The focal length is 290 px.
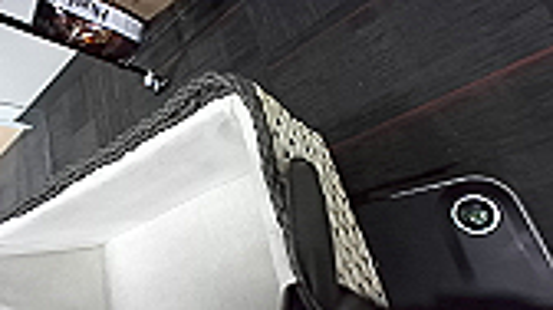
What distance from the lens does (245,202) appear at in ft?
1.121

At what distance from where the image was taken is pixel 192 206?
14.29 inches

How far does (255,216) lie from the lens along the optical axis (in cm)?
33.8
